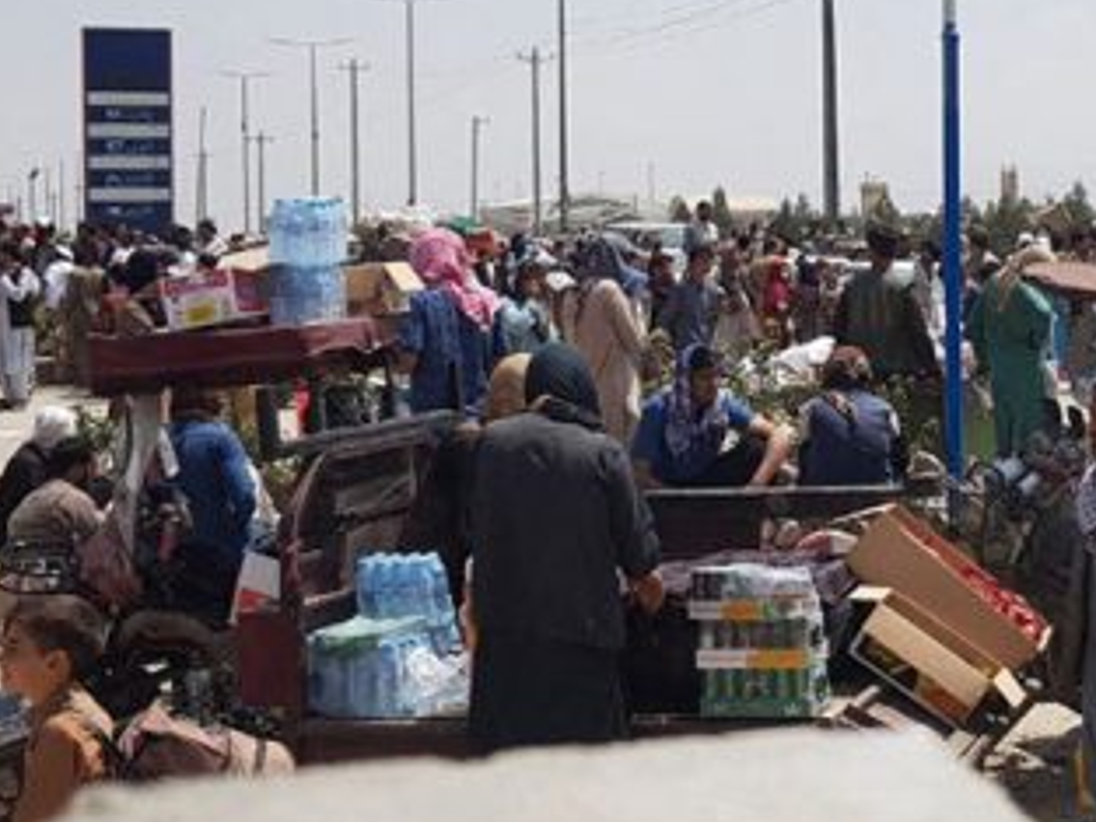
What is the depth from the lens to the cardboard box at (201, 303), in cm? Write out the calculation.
Edges: (162, 302), (238, 303)
Real size across the line of sight ≈ 31.2 cm
Size in the image = √((238 - 162)² + (303 - 302)²) = 76 px
Focal length ≈ 2560 px
Distance = focal length × real size / size in the image = 2560 × 31.2 / 76 = 1050.9 cm
